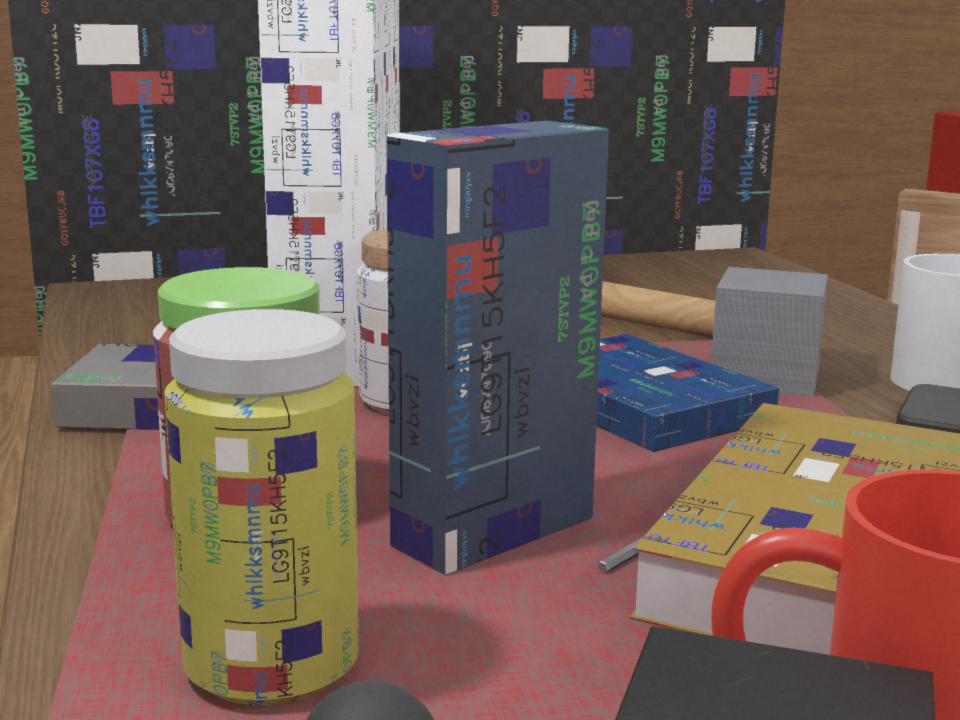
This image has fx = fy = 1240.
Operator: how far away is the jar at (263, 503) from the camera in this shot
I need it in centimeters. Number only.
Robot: 39.6
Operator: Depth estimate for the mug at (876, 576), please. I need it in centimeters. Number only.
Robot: 34.9
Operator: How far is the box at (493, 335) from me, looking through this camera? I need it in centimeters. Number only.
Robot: 50.6
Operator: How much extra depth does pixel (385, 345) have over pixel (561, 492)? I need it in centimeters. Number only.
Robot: 13.6
